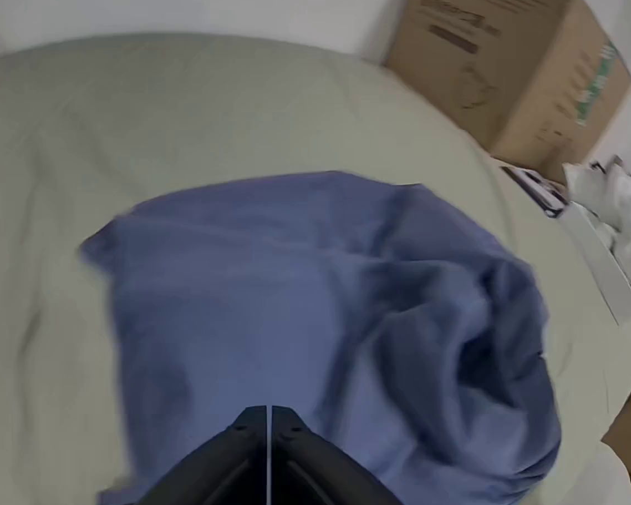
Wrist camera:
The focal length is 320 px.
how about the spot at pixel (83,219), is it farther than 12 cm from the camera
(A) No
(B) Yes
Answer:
(B) Yes
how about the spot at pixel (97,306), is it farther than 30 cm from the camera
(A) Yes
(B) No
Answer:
(B) No
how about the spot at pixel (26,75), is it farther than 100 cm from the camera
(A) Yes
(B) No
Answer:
(B) No
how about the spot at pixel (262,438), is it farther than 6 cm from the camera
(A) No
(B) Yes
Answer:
(B) Yes
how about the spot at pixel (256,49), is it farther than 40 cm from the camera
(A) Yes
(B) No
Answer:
(A) Yes
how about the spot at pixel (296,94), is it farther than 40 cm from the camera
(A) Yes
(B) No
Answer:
(A) Yes
